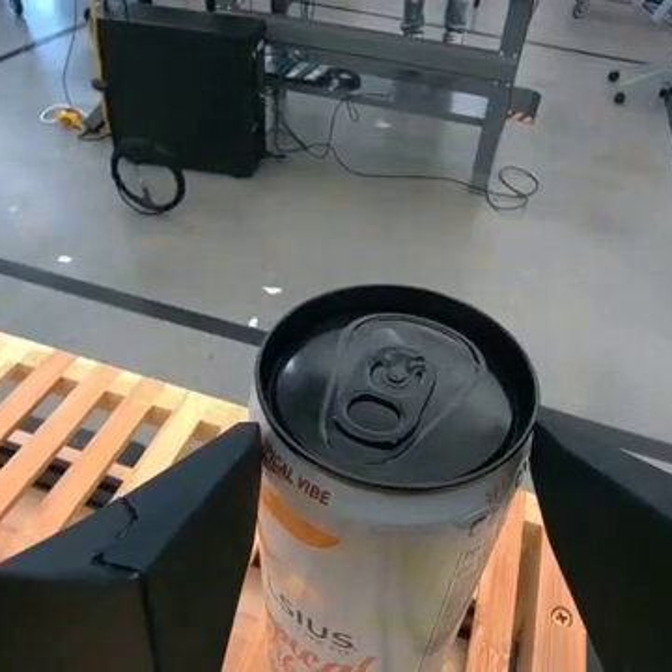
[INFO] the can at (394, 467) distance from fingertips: 0.2 inches
